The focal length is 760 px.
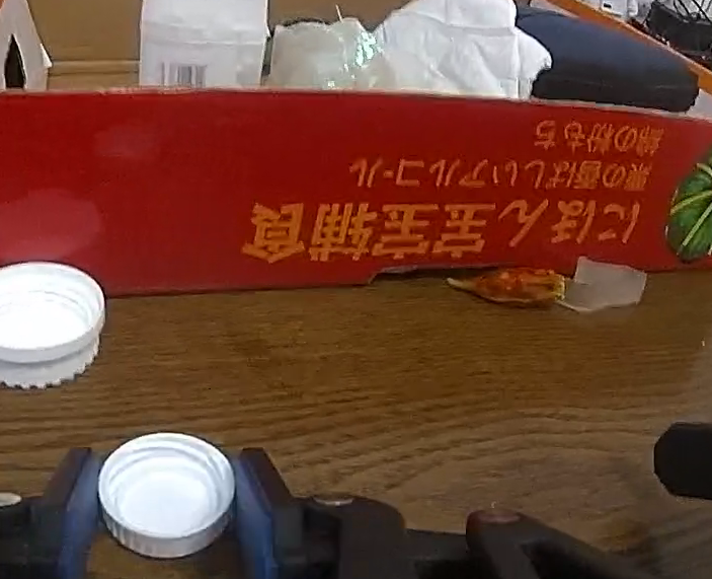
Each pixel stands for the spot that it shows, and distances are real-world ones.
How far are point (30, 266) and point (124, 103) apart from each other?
56 millimetres

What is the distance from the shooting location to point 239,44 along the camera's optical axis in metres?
0.238

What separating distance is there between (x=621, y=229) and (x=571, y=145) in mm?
51

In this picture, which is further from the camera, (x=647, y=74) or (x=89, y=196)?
(x=647, y=74)

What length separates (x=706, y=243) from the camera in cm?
30.6

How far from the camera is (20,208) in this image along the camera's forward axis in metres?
0.198

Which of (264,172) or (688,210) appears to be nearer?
(264,172)

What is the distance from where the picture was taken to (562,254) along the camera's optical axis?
0.913 feet

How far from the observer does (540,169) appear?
0.250 metres

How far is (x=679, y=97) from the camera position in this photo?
28.1 centimetres

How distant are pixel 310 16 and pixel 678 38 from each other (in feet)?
1.583

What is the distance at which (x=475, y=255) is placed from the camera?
265mm

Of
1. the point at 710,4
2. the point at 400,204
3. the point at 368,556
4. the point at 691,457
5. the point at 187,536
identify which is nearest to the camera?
the point at 368,556

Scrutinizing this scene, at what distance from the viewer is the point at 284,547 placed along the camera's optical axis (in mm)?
102

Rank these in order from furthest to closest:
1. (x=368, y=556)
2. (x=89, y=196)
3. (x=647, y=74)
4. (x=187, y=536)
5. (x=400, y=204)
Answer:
(x=647, y=74) → (x=400, y=204) → (x=89, y=196) → (x=187, y=536) → (x=368, y=556)

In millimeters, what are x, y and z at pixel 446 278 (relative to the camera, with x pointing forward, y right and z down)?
(271, 33, -4)

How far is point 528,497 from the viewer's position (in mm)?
192

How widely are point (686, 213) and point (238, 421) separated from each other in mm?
203

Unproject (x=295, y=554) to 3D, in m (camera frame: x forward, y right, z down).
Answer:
(0.101, -0.007, 0.037)

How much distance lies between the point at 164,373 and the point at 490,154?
0.402ft

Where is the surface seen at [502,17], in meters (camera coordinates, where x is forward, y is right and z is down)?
(0.292, 0.064, -0.108)

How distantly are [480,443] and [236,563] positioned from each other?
78 mm

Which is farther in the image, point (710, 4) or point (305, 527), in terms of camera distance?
point (710, 4)
